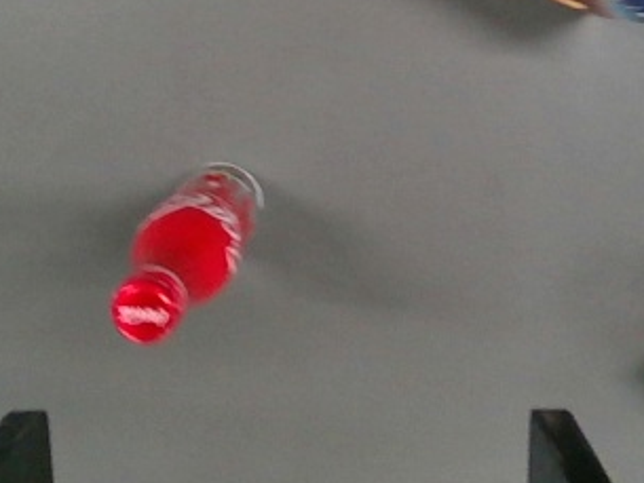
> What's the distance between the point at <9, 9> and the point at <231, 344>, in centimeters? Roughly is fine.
26 cm
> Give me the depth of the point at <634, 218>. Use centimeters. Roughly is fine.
Around 52 cm.
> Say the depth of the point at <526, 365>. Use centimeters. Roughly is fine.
About 55 cm.
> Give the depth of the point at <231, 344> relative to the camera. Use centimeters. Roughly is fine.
Roughly 55 cm.
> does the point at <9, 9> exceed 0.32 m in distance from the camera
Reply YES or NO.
YES
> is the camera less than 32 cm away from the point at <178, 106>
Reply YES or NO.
NO
